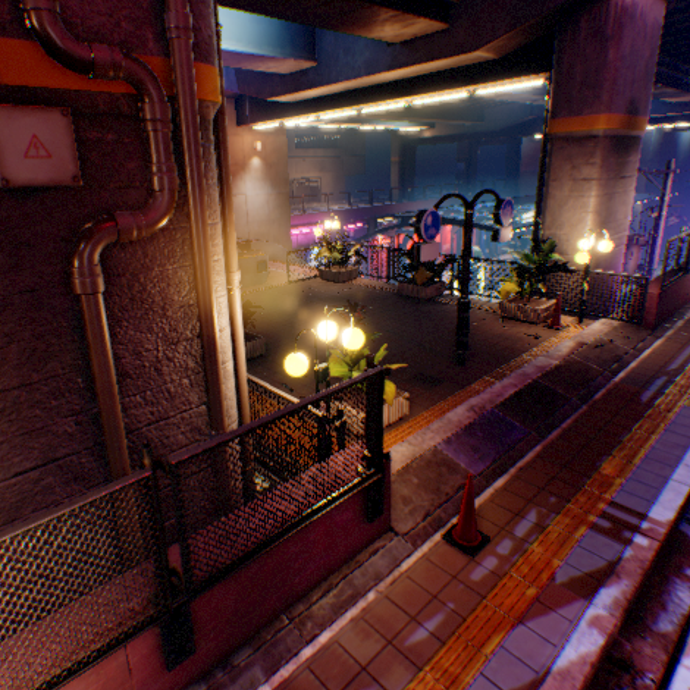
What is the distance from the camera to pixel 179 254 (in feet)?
14.8

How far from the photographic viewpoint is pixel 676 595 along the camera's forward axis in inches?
211

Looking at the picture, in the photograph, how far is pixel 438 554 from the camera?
18.0 ft

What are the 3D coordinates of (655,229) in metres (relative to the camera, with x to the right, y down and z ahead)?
(11.76, -4.53, 19.03)

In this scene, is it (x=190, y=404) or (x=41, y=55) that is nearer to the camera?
(x=41, y=55)

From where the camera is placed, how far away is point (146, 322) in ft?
14.6

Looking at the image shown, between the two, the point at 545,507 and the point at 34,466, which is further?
the point at 545,507

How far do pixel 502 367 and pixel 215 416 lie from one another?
21.5 ft

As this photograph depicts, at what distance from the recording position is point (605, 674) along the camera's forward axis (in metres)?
4.55

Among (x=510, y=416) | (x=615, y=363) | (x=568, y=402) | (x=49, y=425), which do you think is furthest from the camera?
(x=615, y=363)

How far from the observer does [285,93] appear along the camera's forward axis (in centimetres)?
1787

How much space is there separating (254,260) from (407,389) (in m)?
9.54

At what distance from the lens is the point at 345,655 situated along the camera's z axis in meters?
4.36

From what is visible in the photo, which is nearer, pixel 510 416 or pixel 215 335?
pixel 215 335

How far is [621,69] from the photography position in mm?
11462

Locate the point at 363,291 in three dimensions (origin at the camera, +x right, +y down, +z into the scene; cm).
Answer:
(53, -185, 1567)

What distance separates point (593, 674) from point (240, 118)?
79.3 feet

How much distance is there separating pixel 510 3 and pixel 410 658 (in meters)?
14.0

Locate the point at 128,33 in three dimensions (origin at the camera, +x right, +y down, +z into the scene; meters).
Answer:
(-1.83, -2.64, 3.61)

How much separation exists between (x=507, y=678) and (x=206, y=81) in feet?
19.4

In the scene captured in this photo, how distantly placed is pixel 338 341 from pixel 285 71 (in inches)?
484

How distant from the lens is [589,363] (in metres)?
10.1

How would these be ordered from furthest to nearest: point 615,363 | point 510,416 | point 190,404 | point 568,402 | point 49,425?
point 615,363, point 568,402, point 510,416, point 190,404, point 49,425
